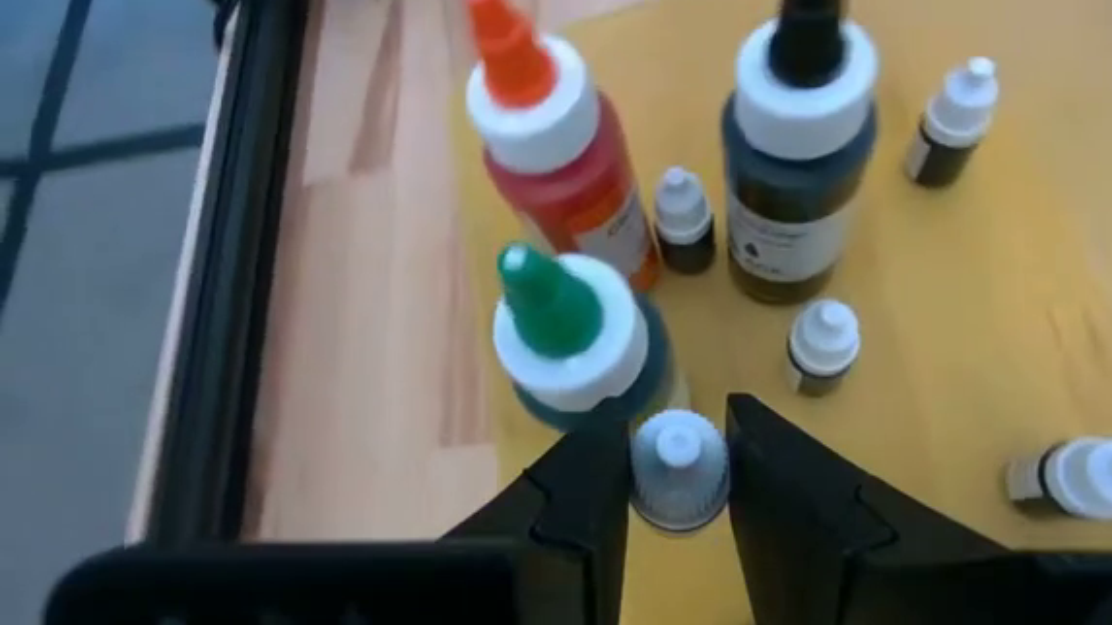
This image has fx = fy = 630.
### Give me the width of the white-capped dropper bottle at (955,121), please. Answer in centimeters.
1.7 cm

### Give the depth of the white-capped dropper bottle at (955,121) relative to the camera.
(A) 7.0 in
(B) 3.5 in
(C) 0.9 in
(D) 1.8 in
A

